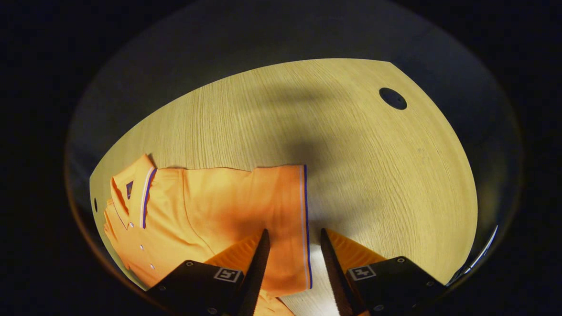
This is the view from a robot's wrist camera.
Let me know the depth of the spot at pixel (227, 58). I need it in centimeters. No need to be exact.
Approximately 18 cm.

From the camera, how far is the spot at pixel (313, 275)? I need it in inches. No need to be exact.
That's 4 in.

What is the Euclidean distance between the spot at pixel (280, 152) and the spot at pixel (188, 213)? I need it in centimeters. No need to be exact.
About 13 cm.

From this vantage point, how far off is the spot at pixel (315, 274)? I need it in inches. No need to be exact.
Depth: 4 in.

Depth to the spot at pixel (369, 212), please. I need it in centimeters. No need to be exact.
About 12 cm from the camera.

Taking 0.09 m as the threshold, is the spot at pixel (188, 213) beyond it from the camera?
yes

